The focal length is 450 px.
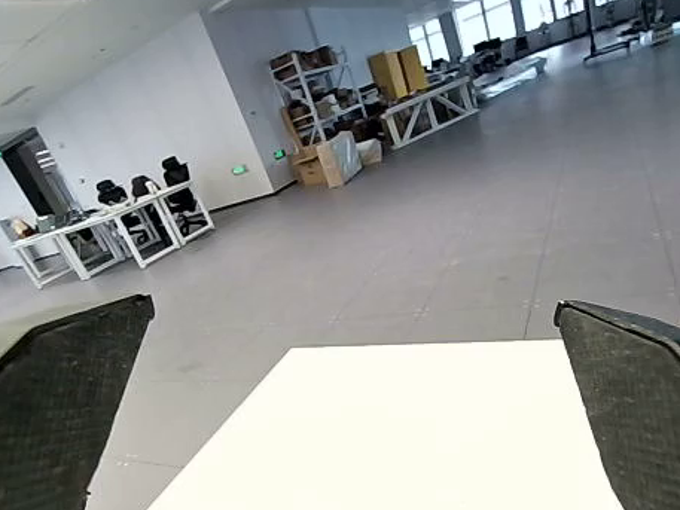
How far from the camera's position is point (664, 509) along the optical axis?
6.3cm

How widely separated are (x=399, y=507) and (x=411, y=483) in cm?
2.1

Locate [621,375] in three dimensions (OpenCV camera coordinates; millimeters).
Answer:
(47, 20, 72)

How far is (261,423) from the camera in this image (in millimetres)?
477

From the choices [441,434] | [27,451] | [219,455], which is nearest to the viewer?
[27,451]

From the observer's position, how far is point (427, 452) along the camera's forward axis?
353mm

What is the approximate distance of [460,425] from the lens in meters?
0.37

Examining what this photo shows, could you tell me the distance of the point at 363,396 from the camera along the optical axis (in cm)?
45.2

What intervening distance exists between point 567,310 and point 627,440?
2.8cm

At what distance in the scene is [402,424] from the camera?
0.39m

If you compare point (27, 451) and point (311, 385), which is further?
point (311, 385)

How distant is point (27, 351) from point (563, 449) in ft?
1.11

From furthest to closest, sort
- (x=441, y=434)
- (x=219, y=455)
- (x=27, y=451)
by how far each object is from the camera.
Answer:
(x=219, y=455), (x=441, y=434), (x=27, y=451)

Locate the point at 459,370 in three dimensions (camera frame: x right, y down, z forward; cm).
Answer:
(11.6, 11.3, 42.9)

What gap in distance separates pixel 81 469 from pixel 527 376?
382mm

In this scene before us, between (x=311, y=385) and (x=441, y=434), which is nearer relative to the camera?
(x=441, y=434)

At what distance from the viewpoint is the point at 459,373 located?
42.4 cm

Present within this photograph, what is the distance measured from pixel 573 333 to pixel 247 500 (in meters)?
0.37

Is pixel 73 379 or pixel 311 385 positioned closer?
pixel 73 379

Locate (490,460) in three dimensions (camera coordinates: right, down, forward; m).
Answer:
(0.111, 0.152, 0.324)

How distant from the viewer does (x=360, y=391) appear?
1.508 feet

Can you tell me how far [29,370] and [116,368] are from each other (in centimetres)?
2.3

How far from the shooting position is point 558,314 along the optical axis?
0.315 feet
